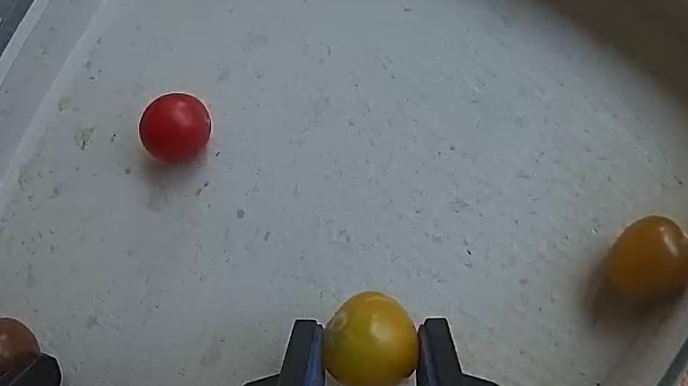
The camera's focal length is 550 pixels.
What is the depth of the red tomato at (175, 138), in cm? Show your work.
Real span ≈ 2.0 cm
Opposite edges: (175, 92), (175, 165)
Span in the image = 165 - 92 = 73 px
Depth = focal length · real span / span in the image = 550 · 2.0 / 73 = 15.1 cm
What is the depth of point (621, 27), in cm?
13.6
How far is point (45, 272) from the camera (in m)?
0.16
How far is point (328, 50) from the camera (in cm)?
15.1
